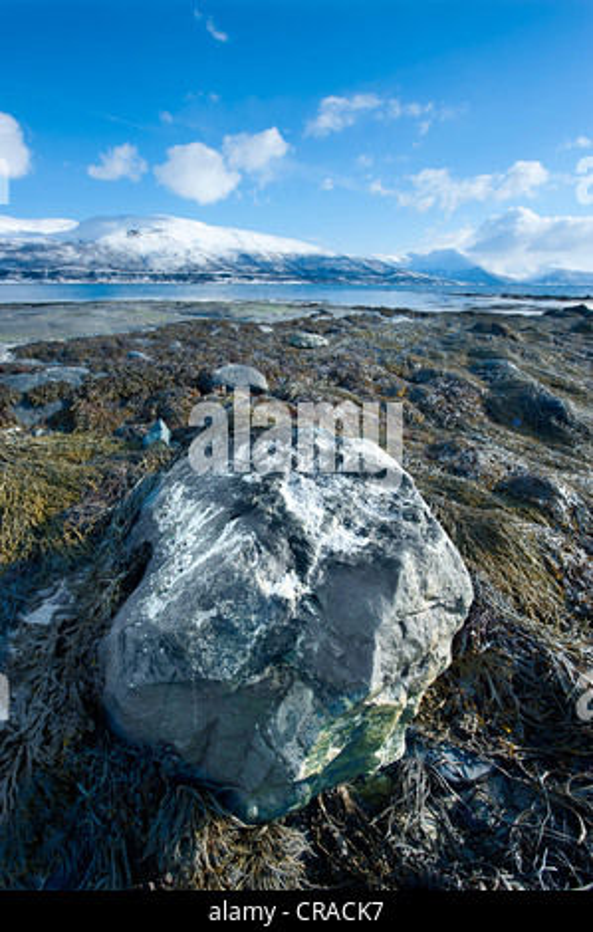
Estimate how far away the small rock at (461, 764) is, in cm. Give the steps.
Edge pixels: (423, 751), (489, 774)
Actual size ≈ 33.0 cm
Size in pixels = √((489 − 423)² + (774 − 751)²) = 70 px
Focal length ≈ 390 px
Depth = focal length × actual size / size in pixels = 390 × 33.0 / 70 = 183.9 cm
